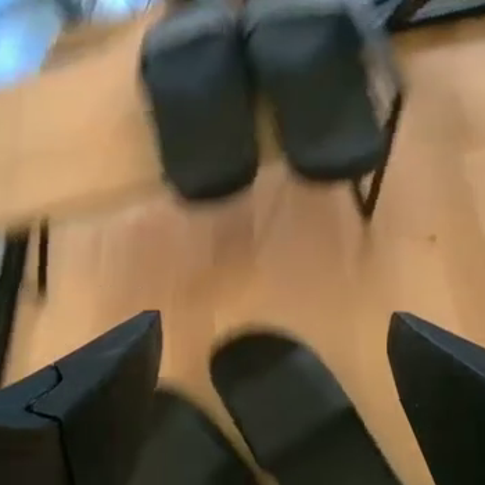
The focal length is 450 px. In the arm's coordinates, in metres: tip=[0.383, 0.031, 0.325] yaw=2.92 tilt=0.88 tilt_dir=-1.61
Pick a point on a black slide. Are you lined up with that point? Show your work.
Black slide: at (288, 403)
Where the gripper would land, going straight down: (328, 454)
Gap right in the image: about -0.027 m
Gap up in the image: about 0.037 m
Image right, in the arm's axes = (cos(yaw), sin(yaw)) = (cos(2.92), sin(2.92)) = (-0.976, 0.220)
Image up, in the arm's axes = (-sin(yaw), cos(yaw)) = (-0.220, -0.976)
Move = gap right * image right + gap up * image up = -0.027 * (-0.976, 0.220) + 0.037 * (-0.220, -0.976) = (0.018, -0.042) m
Goal = tip + move = (0.383, 0.031) + (0.018, -0.042) = (0.401, -0.011) m
Distance to move = sqrt(0.018^2 + (-0.042)^2) = 0.046 m
Lined up (within 0.02 m)? 0.046 >= 0.02, so no
